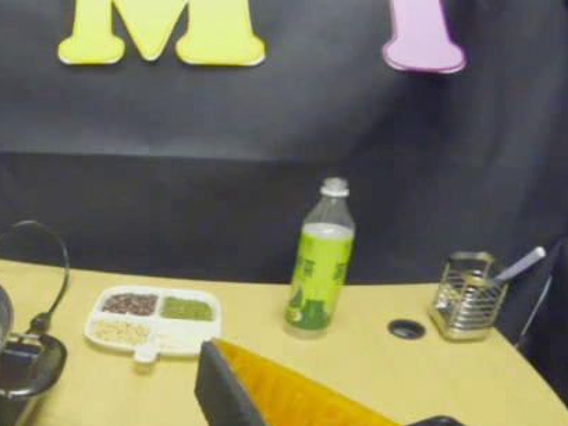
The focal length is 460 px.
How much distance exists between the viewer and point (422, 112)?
0.821 metres

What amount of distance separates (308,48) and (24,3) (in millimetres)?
528

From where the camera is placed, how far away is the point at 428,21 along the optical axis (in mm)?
779

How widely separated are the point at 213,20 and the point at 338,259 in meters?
0.520

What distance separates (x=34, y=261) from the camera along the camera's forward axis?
2.394 feet

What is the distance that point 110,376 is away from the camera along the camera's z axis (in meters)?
0.412

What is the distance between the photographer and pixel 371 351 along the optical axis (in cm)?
54.1

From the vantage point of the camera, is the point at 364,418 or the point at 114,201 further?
the point at 114,201

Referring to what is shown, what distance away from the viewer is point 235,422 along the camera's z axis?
109 mm

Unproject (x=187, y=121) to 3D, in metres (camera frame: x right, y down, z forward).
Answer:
(-0.164, -0.179, 0.752)

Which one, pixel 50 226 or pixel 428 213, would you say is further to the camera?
pixel 428 213

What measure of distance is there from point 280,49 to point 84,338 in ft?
2.026

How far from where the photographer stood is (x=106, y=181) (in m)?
0.737

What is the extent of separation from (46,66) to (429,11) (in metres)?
0.746

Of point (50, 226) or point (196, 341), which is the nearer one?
point (196, 341)

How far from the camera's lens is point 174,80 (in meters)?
0.732

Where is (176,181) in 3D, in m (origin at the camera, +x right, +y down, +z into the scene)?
(-0.188, -0.062, 0.764)

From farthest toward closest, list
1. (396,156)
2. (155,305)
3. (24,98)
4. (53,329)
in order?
(396,156)
(24,98)
(155,305)
(53,329)

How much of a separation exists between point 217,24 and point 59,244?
544 mm

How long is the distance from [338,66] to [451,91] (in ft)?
0.802

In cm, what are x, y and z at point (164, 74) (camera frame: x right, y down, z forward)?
(-19.5, -27.3, 72.6)

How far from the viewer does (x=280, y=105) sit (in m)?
0.776

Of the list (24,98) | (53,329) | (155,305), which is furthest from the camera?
(24,98)
